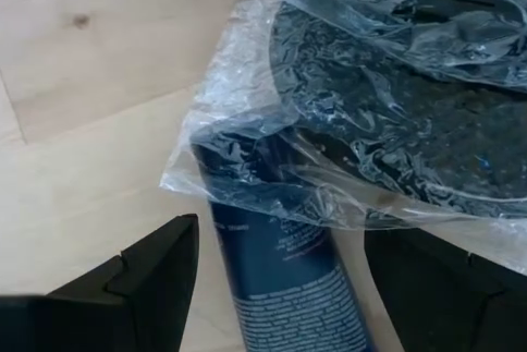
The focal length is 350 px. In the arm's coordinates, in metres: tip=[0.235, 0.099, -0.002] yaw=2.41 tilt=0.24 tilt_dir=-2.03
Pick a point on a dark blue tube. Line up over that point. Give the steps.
Dark blue tube: at (276, 265)
Going straight down, the gripper lands at: (279, 221)
Offset right in the picture: about -0.001 m
Offset up in the picture: about -0.008 m
Picture right, in the arm's axes = (cos(yaw), sin(yaw)) = (cos(2.41), sin(2.41)) = (-0.744, 0.668)
Picture up, in the arm's axes = (-sin(yaw), cos(yaw)) = (-0.668, -0.744)
Move = offset right * picture right + offset up * picture up = -0.001 * (-0.744, 0.668) + (-0.008) * (-0.668, -0.744) = (0.006, 0.005) m
Goal = tip + move = (0.235, 0.099) + (0.006, 0.005) = (0.241, 0.104) m
Length of the move = sqrt(0.006^2 + 0.005^2) = 0.008 m
Lined up before moving (within 0.02 m)? 0.008 < 0.02, so yes
